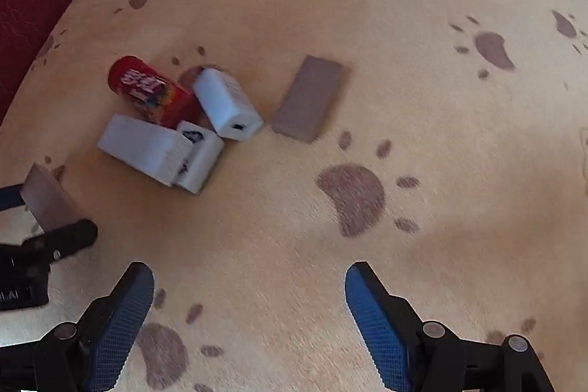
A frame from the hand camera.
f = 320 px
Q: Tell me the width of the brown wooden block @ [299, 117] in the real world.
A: About 2.8cm across.
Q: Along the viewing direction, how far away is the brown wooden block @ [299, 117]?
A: Approximately 19.0cm.
